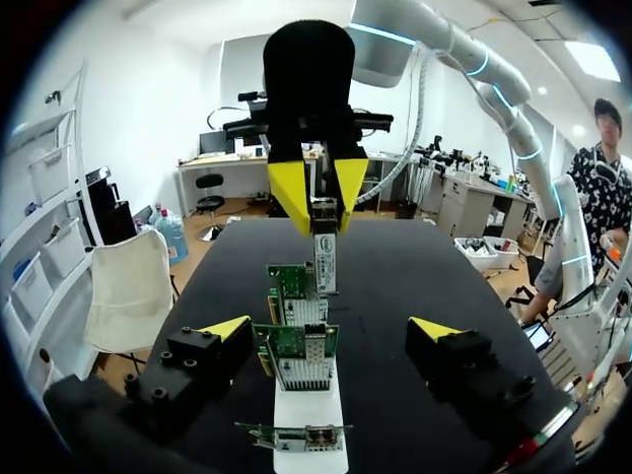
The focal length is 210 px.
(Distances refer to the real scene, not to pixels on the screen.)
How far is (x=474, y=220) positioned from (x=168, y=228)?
9.027 ft

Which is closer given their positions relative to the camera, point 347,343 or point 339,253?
point 347,343

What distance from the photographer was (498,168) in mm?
2018

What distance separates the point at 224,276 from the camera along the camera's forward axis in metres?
0.421

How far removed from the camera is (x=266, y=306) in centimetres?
35.6

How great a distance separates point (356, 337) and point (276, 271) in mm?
177

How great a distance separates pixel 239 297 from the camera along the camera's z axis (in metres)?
0.370

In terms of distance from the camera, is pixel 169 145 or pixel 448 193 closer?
pixel 448 193

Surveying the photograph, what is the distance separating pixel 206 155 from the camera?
2.623m

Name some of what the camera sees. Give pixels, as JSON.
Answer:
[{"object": "optical module", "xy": [325, 261]}]

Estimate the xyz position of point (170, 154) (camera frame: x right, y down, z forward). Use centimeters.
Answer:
(-182.4, -102.9, 207.4)

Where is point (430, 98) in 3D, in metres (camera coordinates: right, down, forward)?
(1.591, -1.991, 2.247)

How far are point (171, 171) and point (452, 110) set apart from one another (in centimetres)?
394.5

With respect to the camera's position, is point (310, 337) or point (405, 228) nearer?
point (310, 337)

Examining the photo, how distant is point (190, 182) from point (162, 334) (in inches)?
112.28

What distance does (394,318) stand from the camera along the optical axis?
12.91 inches

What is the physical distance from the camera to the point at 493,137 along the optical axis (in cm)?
210.9

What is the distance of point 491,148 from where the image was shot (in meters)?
2.208
